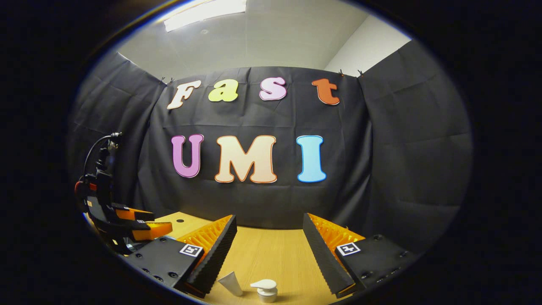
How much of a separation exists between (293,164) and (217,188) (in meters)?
0.495

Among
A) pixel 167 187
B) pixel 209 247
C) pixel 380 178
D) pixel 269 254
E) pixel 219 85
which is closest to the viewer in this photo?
pixel 209 247

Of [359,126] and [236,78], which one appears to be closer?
[359,126]

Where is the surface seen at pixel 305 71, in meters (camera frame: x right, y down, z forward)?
(0.285, -0.805, 0.893)

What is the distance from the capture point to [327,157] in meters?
0.783

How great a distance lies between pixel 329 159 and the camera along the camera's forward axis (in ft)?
2.557

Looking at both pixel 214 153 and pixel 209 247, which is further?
pixel 214 153

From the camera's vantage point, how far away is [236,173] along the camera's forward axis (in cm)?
77.7

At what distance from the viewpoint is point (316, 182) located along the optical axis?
30.00 inches

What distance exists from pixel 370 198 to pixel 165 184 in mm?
1518

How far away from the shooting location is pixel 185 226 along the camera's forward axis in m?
0.613

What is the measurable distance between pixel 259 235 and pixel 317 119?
2.963ft

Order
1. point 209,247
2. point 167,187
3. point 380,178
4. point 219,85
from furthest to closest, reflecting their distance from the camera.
point 219,85 > point 167,187 > point 380,178 > point 209,247

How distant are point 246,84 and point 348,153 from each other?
3.035ft

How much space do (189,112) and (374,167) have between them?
142.2 cm

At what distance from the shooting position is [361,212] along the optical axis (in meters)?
0.737

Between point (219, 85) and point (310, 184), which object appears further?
point (219, 85)

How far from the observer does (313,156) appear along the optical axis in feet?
2.583

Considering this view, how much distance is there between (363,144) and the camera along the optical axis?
0.788m

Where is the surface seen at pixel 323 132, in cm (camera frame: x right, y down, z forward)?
(33.3, -17.0, 81.0)

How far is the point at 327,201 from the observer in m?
0.748

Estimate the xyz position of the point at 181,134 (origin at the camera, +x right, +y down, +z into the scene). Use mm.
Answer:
(-648, -181, 808)

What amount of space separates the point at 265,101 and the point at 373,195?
1.067m
